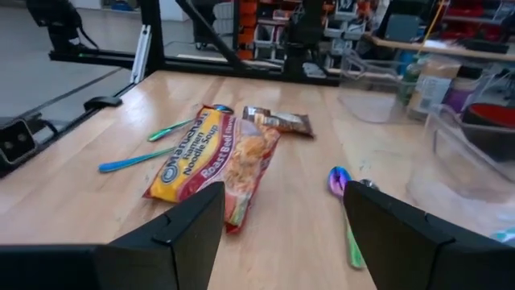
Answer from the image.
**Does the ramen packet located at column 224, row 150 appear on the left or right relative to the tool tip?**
left

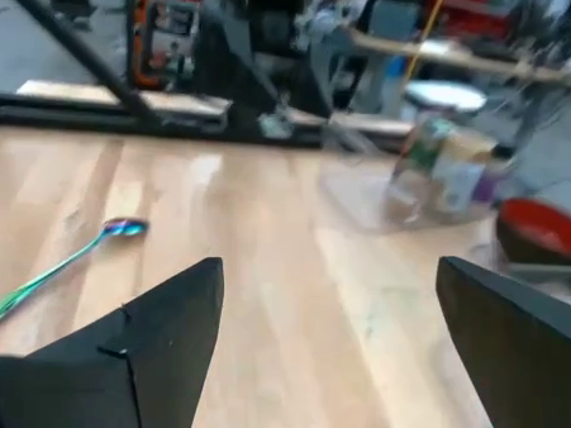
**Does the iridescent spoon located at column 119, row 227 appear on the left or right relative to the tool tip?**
left

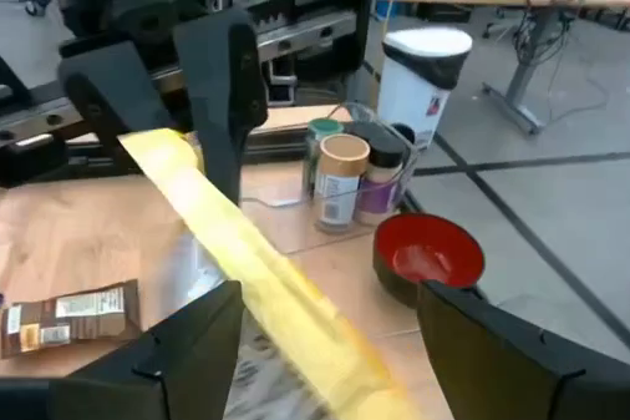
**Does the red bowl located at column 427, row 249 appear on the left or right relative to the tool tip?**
right

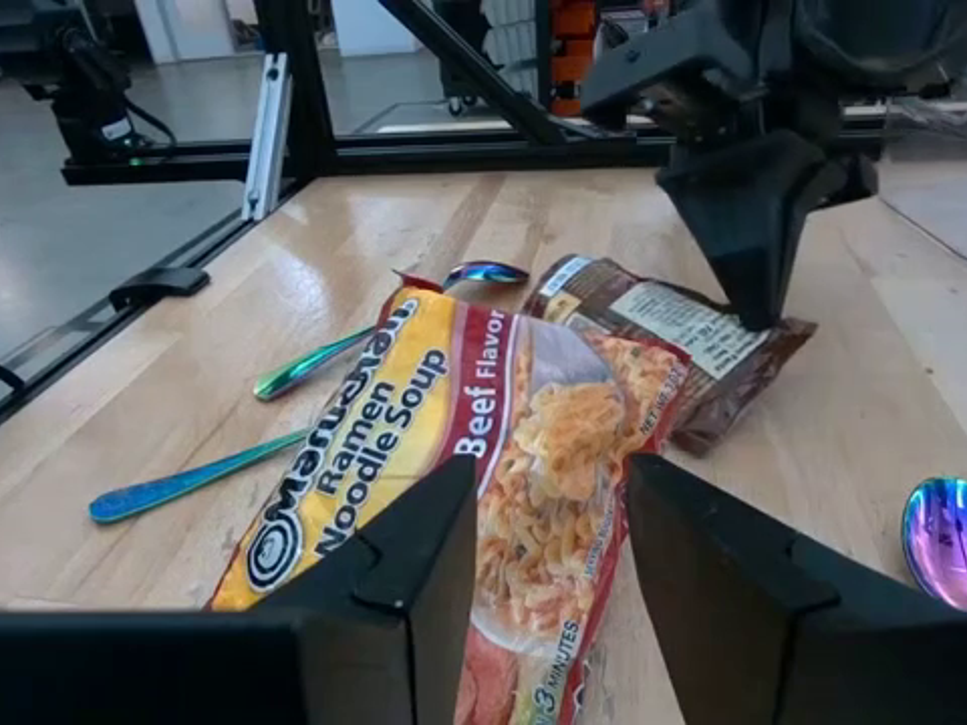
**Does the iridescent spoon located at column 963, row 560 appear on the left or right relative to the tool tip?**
right

